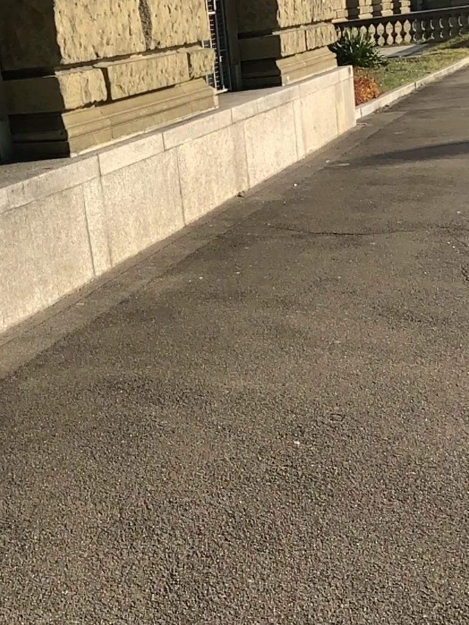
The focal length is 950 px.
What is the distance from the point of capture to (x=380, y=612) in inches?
96.8

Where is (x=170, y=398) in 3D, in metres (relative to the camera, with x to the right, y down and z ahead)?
(-0.25, 0.34, 3.83)

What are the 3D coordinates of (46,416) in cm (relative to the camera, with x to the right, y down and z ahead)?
(-74, 41, 372)

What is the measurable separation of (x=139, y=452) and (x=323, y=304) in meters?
1.71

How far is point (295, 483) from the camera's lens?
3098 millimetres

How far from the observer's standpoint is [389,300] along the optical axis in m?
4.79

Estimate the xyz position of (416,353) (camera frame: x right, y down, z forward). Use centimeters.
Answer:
(76, 17, 408)

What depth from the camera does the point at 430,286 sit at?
16.1 ft

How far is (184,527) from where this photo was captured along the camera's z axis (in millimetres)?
2877

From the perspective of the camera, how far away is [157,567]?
2.68m

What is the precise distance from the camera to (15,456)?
3386mm

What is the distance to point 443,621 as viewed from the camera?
95.2 inches

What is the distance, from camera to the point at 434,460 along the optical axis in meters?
3.19
